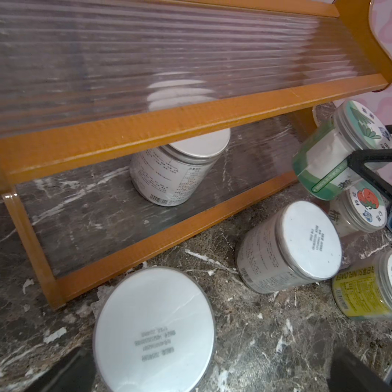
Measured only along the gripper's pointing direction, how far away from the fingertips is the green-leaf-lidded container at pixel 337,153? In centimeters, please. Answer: About 22.2 cm
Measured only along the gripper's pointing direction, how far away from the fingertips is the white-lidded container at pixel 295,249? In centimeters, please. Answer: About 14.9 cm
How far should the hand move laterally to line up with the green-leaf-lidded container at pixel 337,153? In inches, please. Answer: Right 5.8 in
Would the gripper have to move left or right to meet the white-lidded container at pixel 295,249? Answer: Right
